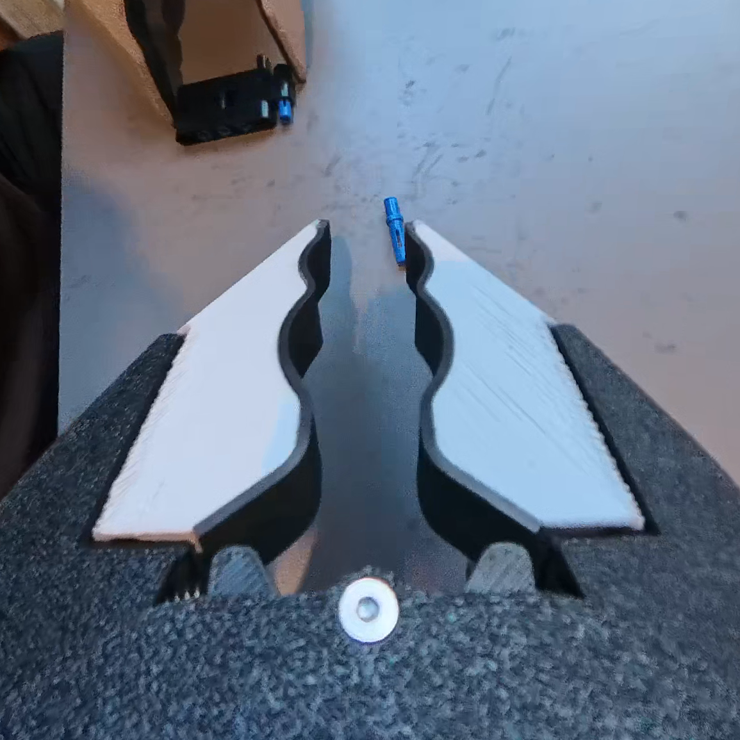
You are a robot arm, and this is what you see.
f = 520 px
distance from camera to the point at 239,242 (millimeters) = 179
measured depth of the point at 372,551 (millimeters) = 153
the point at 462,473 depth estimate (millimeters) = 73
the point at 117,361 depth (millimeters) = 179
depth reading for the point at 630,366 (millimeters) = 148
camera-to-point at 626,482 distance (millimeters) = 72
